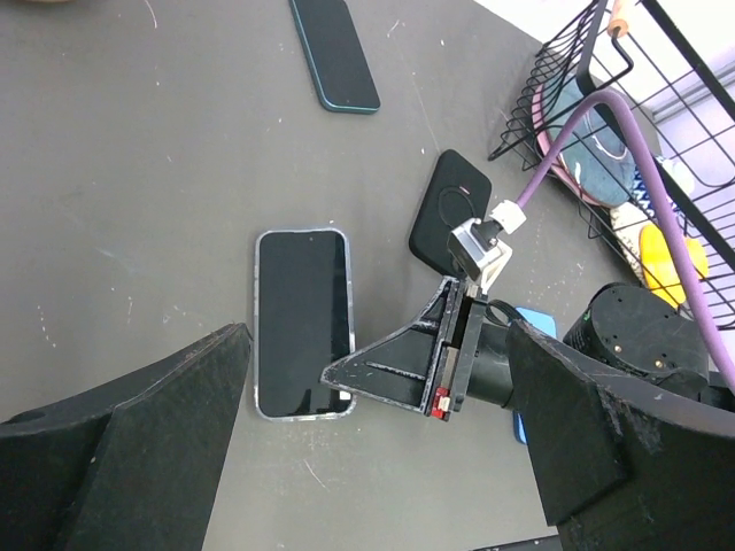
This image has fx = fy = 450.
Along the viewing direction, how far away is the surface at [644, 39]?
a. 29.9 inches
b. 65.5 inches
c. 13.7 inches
a
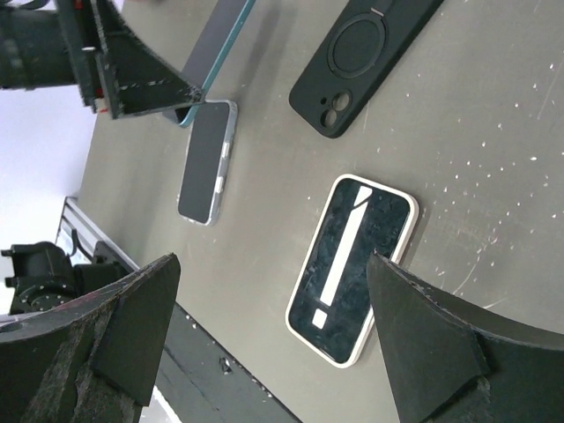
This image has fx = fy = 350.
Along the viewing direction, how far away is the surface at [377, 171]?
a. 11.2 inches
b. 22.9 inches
a
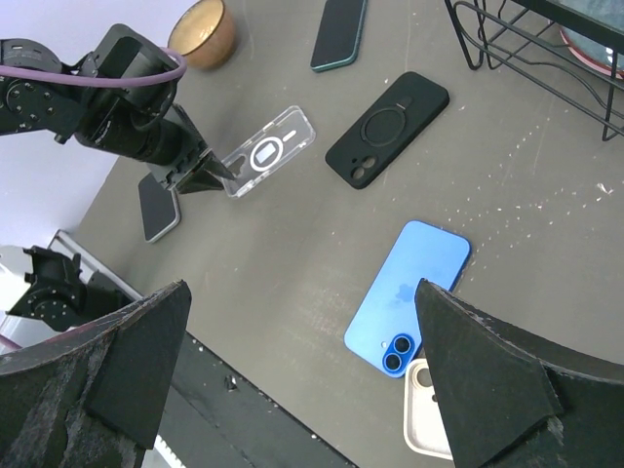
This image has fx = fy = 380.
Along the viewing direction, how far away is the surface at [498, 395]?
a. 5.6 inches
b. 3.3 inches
b
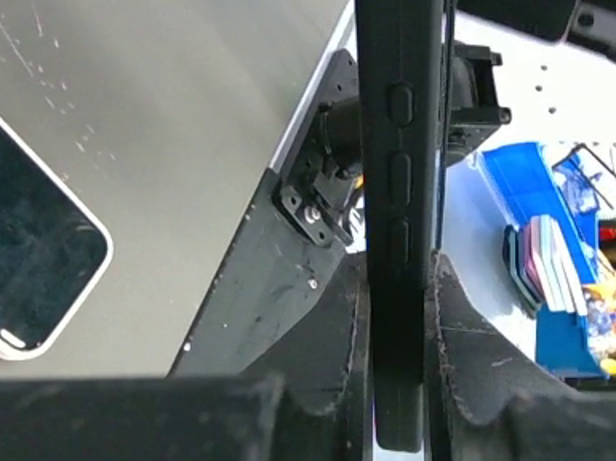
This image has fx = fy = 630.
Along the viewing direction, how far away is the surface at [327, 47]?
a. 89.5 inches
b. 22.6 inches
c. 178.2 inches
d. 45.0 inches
b
